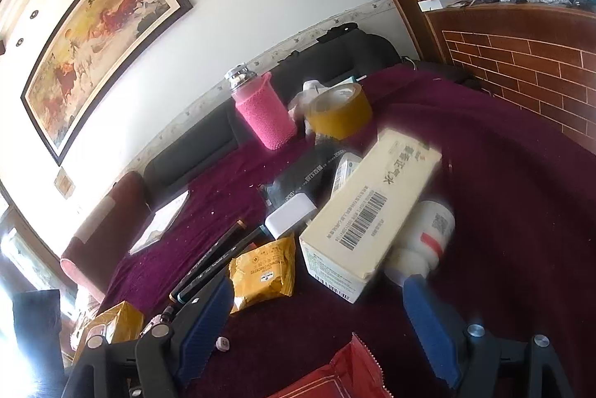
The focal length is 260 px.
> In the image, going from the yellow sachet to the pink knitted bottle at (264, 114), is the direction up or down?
up
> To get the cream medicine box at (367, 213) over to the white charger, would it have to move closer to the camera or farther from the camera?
farther
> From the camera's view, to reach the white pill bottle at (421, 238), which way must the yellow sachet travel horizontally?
right
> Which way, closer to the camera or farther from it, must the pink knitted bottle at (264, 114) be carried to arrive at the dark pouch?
closer
